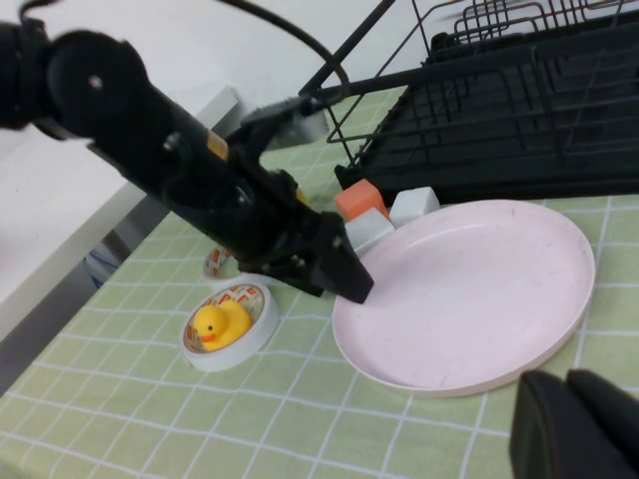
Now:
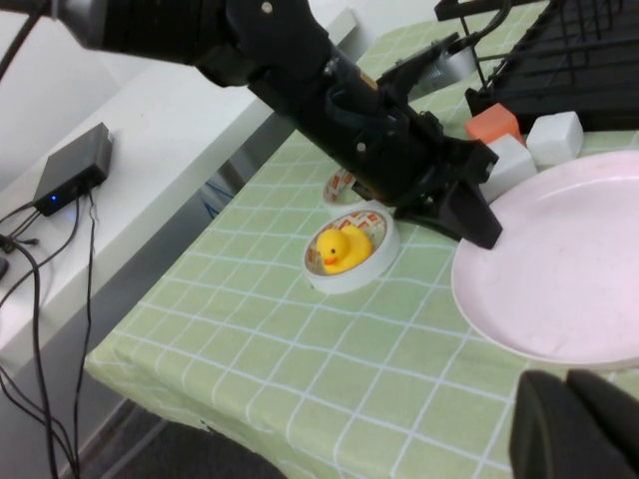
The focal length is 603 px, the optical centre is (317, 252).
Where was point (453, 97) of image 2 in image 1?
[326, 173]
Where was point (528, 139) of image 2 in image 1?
[391, 211]
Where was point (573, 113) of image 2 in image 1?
[429, 188]
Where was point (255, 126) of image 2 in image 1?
[139, 196]
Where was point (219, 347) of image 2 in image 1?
[91, 438]
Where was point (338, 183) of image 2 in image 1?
[219, 256]
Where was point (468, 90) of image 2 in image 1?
[337, 166]
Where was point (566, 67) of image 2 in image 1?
[422, 145]
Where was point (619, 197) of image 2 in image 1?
[472, 264]
